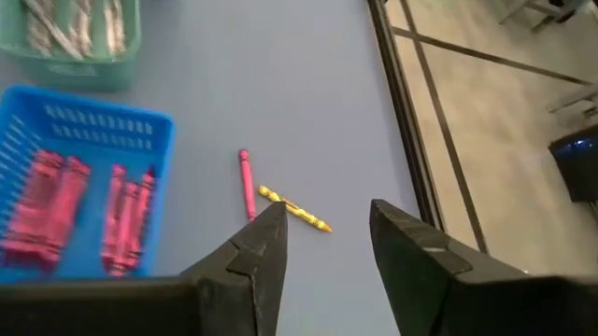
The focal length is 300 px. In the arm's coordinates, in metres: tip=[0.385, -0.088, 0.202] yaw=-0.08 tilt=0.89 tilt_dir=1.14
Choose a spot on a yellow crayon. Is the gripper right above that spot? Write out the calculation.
Yellow crayon: pixel (266, 192)
Going straight down, the gripper lands at: (223, 277)
Gap right in the image ≈ 0.033 m
Gap up in the image ≈ 0.084 m
Image right, in the arm's axes = (cos(yaw), sin(yaw)) = (cos(-0.08), sin(-0.08)) = (0.997, -0.080)
Image up, in the arm's axes = (-sin(yaw), cos(yaw)) = (0.080, 0.997)
Move = gap right × image right + gap up × image up = 0.033 × (0.997, -0.080) + 0.084 × (0.080, 0.997) = (0.040, 0.081) m
New position = tip + move = (0.385, -0.088) + (0.040, 0.081) = (0.425, -0.007) m
Distance to move = √(0.040² + 0.081²) = 0.090 m
Lined up (within 0.02 m)? 0.090 ≥ 0.02, so no
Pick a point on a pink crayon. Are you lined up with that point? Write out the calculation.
Pink crayon: pixel (244, 155)
Going straight down, the gripper lands at: (223, 277)
Gap right in the image ≈ 0.006 m
Gap up in the image ≈ 0.121 m
Image right, in the arm's axes = (cos(yaw), sin(yaw)) = (cos(-0.08), sin(-0.08)) = (0.997, -0.080)
Image up, in the arm's axes = (-sin(yaw), cos(yaw)) = (0.080, 0.997)
Move = gap right × image right + gap up × image up = 0.006 × (0.997, -0.080) + 0.121 × (0.080, 0.997) = (0.016, 0.120) m
New position = tip + move = (0.385, -0.088) + (0.016, 0.120) = (0.401, 0.032) m
Distance to move = √(0.016² + 0.120²) = 0.121 m
Lined up (within 0.02 m)? 0.121 ≥ 0.02, so no
